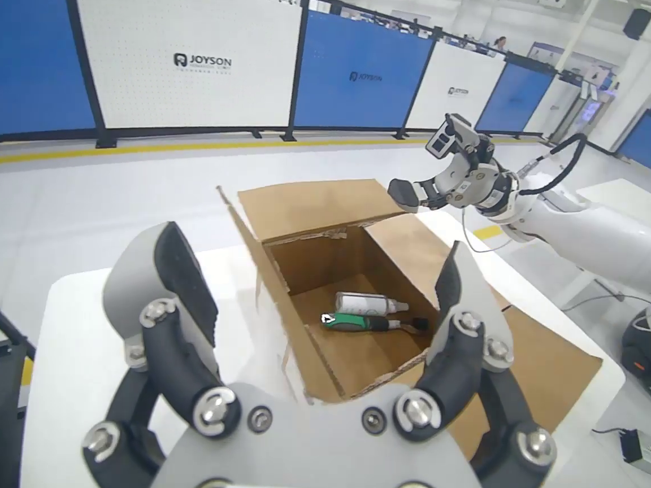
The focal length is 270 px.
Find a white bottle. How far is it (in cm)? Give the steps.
Position in the image: (369, 303)
Edge pixels: (335, 302), (408, 307)
Size in pixels = √((408 − 335)² + (307 − 302)²) = 73 px
Physical size ≈ 14.2 cm
Distance from the camera = focal length × physical size / size in pixels = 270 × 14.2 / 73 = 52.5 cm
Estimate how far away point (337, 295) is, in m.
0.500
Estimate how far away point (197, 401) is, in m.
0.063
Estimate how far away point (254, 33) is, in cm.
200.5
